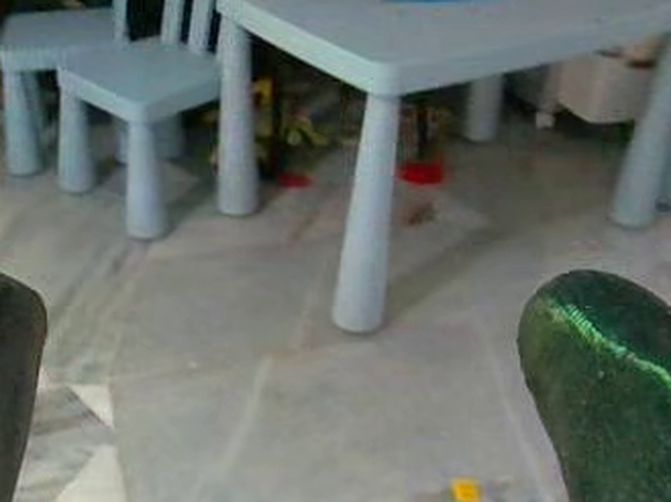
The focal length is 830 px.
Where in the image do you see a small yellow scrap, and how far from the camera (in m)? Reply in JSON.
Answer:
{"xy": [463, 492], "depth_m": 1.120}

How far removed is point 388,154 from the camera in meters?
1.24

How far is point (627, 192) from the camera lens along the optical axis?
1.70 meters

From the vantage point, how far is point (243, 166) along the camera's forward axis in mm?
1607

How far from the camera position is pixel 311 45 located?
1273 millimetres

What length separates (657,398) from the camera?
0.262 ft

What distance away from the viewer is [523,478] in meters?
1.15

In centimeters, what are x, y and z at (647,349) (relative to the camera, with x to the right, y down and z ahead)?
(2.9, 0.9, 8.4)

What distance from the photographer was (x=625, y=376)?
0.279 feet

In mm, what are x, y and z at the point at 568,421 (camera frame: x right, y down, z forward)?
(25, 19, 97)

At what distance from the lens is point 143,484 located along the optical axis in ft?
3.53
